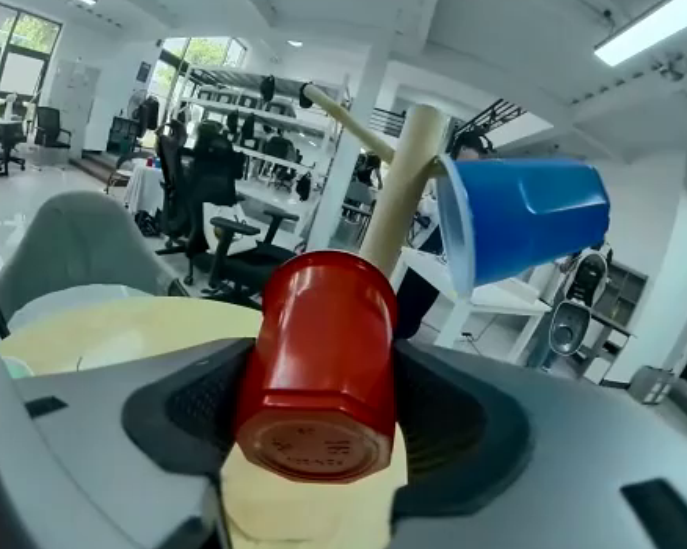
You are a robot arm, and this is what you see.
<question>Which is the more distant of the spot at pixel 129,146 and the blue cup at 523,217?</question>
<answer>The spot at pixel 129,146.</answer>
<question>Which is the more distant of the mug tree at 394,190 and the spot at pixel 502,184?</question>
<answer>The mug tree at 394,190.</answer>
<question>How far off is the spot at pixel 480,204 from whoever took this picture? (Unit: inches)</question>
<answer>3.6 inches.</answer>
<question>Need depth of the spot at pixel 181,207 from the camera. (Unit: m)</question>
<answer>1.348 meters.</answer>
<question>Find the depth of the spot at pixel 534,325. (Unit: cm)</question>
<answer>123.0 centimeters.</answer>
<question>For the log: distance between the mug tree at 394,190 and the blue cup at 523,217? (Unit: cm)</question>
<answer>6.3 centimeters.</answer>
